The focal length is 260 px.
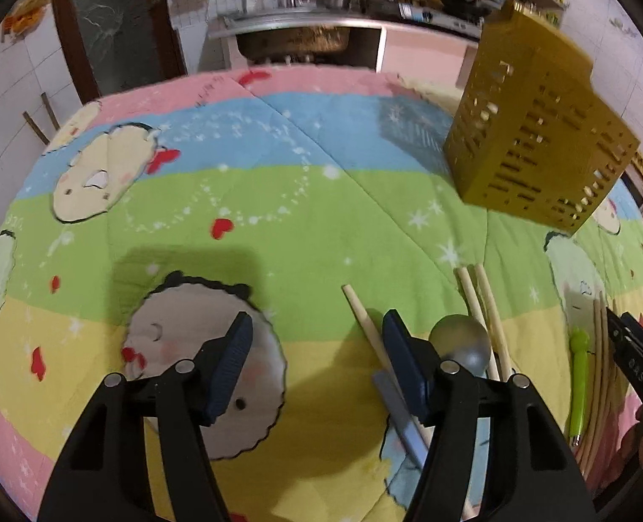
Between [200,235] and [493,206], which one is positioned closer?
[200,235]

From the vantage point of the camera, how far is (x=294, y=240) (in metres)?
0.147

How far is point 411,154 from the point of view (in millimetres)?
189

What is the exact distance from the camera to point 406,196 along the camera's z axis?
16.8 cm

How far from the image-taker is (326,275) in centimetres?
13.8

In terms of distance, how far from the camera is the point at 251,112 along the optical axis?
0.210 metres

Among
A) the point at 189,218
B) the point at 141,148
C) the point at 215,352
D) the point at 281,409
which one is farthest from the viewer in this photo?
the point at 141,148

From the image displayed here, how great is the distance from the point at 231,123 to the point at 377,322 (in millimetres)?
201

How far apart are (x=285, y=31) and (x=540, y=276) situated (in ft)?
3.248

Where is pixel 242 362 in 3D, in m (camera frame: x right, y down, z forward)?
(-0.032, 0.042, 0.099)

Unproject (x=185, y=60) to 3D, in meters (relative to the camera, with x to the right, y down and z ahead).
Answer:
(-0.702, -1.038, 0.914)

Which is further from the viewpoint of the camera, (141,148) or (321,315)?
(141,148)

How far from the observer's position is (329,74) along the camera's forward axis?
0.823ft

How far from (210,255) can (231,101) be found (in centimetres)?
18.3

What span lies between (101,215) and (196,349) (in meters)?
0.141

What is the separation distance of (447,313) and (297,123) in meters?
0.184

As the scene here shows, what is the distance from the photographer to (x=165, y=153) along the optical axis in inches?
7.15

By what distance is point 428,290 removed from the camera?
5.37 inches

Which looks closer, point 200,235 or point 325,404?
point 325,404

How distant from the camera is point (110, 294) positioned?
0.123 metres

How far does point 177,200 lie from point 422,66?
1235 mm

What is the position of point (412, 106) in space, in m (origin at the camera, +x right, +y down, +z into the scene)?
(0.096, -0.160, 0.225)

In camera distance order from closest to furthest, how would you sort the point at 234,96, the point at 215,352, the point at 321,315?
the point at 215,352 → the point at 321,315 → the point at 234,96
